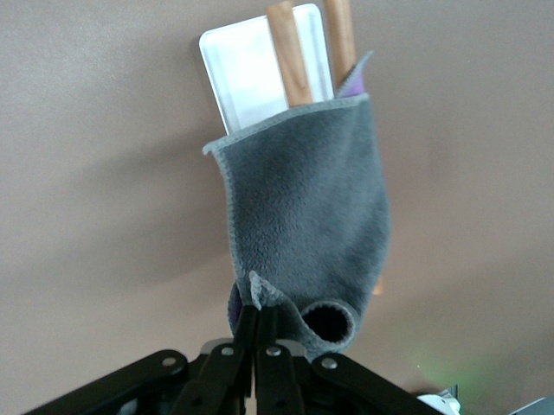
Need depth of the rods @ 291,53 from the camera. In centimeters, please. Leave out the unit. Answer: 17.2
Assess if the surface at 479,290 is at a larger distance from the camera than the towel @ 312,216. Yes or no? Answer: Yes.
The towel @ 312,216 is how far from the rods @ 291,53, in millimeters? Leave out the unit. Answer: 88
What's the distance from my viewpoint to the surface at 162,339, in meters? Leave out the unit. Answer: 0.382
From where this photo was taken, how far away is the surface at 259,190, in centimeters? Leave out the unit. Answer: 18.0
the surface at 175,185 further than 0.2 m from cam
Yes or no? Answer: Yes.
